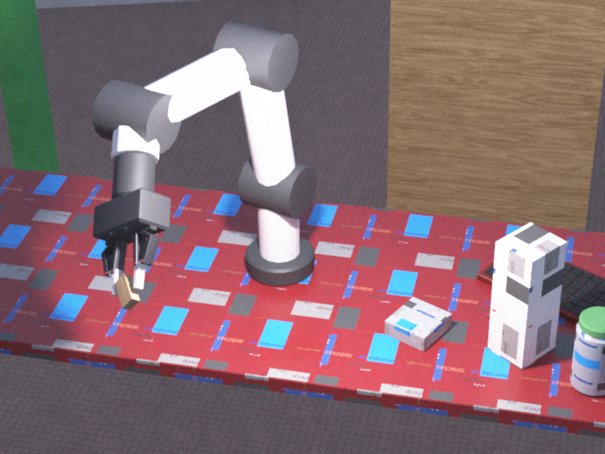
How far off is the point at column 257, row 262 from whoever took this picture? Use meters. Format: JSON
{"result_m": 2.27}

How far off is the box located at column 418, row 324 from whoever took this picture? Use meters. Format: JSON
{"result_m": 2.13}

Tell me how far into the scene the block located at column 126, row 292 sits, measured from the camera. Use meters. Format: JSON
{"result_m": 1.88}

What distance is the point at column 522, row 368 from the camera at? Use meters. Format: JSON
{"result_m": 2.07}

